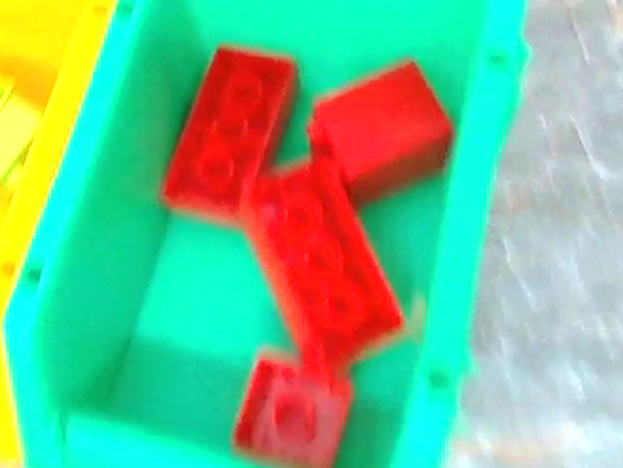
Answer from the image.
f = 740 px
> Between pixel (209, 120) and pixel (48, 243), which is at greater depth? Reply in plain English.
Pixel (209, 120).
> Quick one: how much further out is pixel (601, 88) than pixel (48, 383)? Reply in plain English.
0.083 meters farther.
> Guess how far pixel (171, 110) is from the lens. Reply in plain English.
0.265 meters from the camera.
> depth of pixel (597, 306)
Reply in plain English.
Estimated at 0.266 meters.
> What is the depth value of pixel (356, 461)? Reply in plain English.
It's roughly 0.250 meters from the lens.
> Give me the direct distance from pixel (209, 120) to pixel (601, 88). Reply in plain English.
Roughly 0.146 meters.
